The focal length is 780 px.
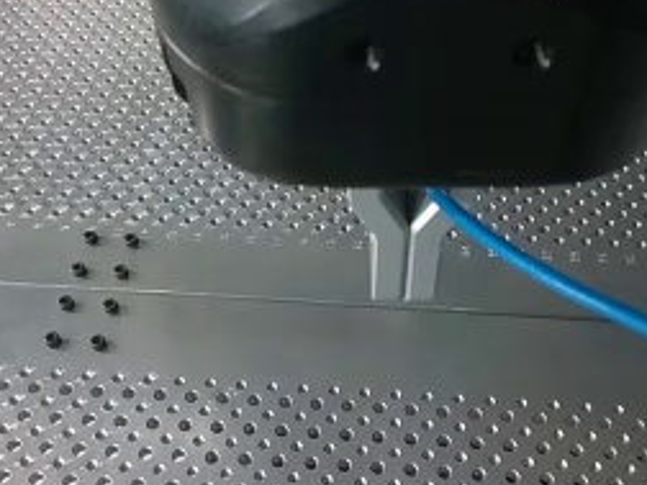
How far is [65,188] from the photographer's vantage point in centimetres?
61.6

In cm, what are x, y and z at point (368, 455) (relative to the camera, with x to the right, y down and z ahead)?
(2.7, 12.9, 46.9)

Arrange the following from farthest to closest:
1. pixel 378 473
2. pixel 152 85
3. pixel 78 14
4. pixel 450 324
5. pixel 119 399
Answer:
pixel 78 14 → pixel 152 85 → pixel 450 324 → pixel 119 399 → pixel 378 473

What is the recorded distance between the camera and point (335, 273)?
0.560 meters

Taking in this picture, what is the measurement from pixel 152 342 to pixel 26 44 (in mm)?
368

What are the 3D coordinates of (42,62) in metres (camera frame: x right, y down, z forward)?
(-0.255, -0.163, 0.721)

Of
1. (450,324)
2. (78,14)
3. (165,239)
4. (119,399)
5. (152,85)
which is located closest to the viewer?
(119,399)

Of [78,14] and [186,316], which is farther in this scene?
[78,14]

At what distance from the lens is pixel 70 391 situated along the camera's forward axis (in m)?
0.499

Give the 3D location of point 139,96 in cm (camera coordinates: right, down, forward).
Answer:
(-16.0, -12.8, 69.0)

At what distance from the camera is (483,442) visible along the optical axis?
0.473 metres

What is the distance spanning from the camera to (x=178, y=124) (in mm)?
666

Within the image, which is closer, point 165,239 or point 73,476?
point 73,476

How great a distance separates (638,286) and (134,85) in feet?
1.479

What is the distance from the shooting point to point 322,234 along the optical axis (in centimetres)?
58.4

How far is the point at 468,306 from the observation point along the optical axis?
540 millimetres

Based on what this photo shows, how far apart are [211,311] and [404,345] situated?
5.28 inches

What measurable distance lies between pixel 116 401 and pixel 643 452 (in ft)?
1.069

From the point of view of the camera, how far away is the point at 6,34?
748mm

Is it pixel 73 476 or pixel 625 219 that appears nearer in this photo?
pixel 73 476

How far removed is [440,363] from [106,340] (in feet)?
0.730

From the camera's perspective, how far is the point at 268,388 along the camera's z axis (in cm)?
49.9

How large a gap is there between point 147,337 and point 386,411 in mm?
167
